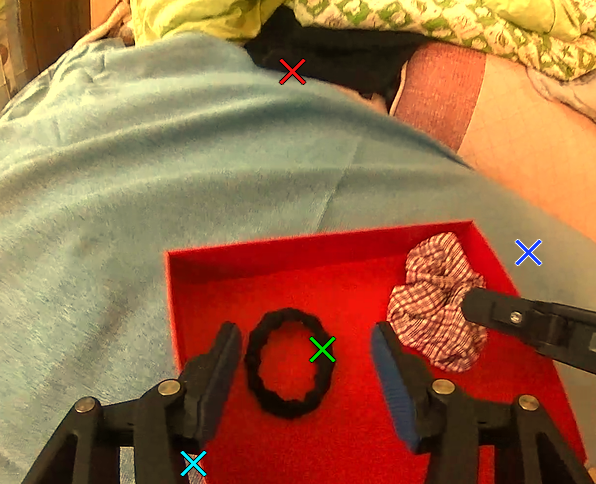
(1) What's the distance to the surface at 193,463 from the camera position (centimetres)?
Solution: Approximately 11.4 cm
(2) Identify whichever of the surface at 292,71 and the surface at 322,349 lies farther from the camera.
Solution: The surface at 292,71
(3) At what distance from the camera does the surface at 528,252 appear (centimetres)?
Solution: Approximately 27.9 cm
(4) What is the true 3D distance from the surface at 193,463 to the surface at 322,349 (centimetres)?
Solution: Approximately 9.6 cm
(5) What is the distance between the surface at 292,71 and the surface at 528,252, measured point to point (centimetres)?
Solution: Approximately 38.8 cm
